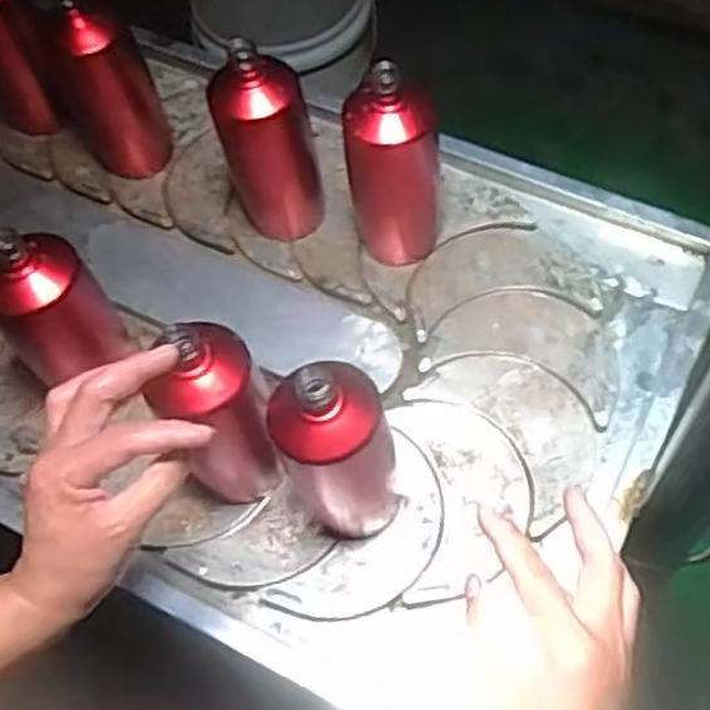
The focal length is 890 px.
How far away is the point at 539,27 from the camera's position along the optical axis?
1.83m

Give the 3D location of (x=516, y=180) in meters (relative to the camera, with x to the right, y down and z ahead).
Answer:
(0.165, -0.178, 0.903)

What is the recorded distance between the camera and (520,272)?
0.85m

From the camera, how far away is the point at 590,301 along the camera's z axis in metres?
0.83

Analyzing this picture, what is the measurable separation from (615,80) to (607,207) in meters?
1.08

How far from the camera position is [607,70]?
183.3 cm

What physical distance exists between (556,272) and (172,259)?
369 millimetres

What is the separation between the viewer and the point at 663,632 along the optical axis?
1.38m

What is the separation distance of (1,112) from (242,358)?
1.680 feet

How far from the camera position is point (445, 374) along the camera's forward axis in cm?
81.0

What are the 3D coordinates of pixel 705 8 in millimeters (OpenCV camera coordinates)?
(703, -696, 1748)

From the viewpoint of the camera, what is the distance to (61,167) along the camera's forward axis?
3.175 ft

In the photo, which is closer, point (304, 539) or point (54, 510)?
point (54, 510)

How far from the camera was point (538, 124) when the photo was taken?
6.047ft

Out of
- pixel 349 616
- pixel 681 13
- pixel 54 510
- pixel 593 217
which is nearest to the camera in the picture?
pixel 54 510

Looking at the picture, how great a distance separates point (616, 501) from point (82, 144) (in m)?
0.67

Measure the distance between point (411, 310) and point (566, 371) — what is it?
0.512ft

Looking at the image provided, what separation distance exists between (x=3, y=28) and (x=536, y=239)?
549 millimetres

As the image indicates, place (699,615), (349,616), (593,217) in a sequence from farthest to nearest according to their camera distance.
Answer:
(699,615), (593,217), (349,616)

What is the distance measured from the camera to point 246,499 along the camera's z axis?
0.76 meters

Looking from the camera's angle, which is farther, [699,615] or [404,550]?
[699,615]

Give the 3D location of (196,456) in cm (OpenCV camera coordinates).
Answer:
(-12.7, 8.3, 73.9)

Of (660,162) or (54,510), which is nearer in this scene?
(54,510)
